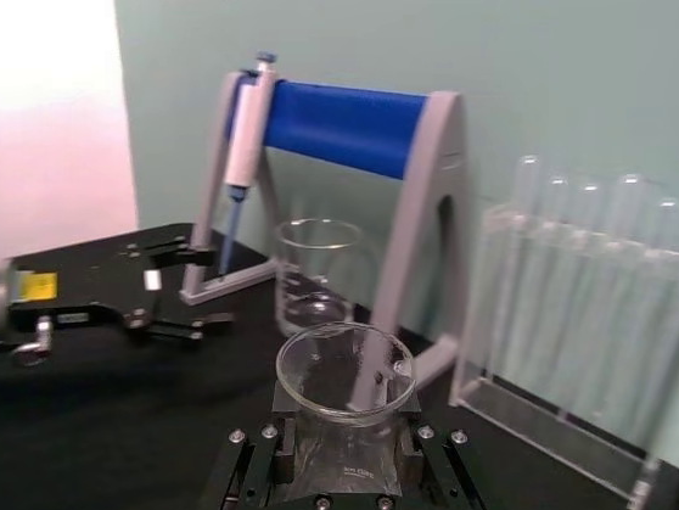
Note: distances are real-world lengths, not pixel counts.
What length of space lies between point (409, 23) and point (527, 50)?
12.5 centimetres

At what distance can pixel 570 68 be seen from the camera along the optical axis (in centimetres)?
37.4

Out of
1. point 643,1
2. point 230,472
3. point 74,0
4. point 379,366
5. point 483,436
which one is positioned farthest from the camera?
point 74,0

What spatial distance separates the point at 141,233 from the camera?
0.791m

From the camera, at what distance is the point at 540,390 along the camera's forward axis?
1.489ft

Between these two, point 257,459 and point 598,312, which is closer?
point 257,459

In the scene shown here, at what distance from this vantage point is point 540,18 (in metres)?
0.379

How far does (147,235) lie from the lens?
77.6cm

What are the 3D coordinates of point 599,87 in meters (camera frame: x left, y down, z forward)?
(-0.196, -0.127, 0.363)

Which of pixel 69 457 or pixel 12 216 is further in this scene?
pixel 12 216

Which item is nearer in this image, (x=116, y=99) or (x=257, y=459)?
(x=257, y=459)

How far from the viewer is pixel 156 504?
0.329 meters

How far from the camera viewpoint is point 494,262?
15.76 inches

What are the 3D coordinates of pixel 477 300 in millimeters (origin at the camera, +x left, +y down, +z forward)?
(-115, 37, 403)

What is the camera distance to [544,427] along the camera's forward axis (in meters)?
0.417

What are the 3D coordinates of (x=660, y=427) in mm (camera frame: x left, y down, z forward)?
(-256, 138, 393)

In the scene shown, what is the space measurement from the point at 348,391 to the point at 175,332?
202mm

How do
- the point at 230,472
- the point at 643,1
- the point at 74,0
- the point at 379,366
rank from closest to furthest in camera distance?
the point at 230,472, the point at 379,366, the point at 643,1, the point at 74,0

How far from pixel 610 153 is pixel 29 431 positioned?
509 mm

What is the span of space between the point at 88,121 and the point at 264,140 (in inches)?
23.36

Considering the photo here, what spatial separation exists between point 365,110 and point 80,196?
2.509 ft

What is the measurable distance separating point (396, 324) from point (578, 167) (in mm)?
194

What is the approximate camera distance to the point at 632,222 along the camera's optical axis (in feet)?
1.063
